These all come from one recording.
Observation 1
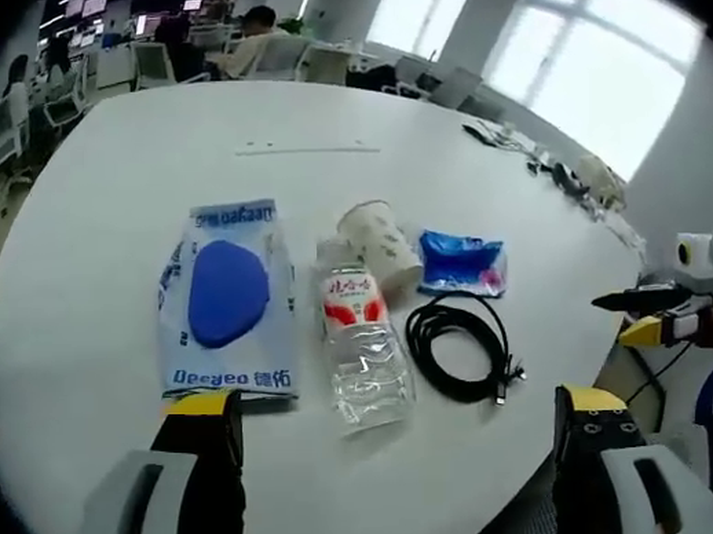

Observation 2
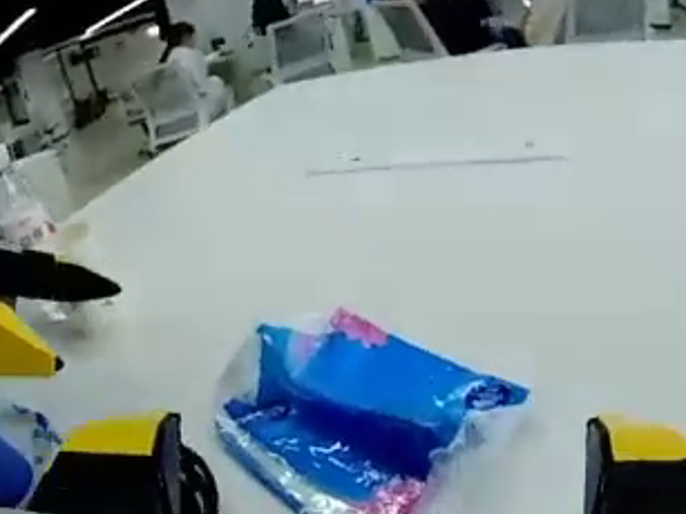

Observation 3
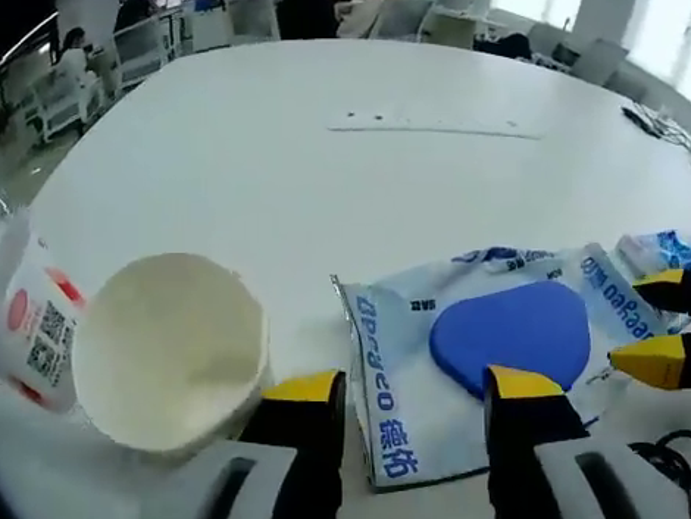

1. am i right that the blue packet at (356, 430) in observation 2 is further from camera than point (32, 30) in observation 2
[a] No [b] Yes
a
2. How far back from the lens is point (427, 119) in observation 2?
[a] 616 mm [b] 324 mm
a
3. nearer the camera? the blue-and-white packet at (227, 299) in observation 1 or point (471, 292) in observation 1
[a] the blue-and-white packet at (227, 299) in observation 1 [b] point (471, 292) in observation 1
a
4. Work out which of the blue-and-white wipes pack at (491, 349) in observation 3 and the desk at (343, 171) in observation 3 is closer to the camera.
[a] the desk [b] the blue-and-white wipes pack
b
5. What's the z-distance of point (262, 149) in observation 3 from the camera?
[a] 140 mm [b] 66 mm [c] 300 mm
c
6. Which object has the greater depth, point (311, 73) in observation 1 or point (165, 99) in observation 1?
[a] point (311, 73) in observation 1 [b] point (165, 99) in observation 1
a
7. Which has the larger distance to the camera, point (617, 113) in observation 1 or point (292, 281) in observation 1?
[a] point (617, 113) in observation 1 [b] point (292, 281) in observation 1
a
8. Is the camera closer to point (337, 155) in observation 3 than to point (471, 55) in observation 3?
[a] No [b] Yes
b
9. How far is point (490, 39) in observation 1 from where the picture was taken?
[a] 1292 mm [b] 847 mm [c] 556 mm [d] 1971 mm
d
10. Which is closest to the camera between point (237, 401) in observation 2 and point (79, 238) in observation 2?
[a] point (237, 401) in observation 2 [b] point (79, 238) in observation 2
a
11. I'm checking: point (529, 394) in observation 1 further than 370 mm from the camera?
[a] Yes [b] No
b
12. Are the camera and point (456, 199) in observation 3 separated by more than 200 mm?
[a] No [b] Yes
b
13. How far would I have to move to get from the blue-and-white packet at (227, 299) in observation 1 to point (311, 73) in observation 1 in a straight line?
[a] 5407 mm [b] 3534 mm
b
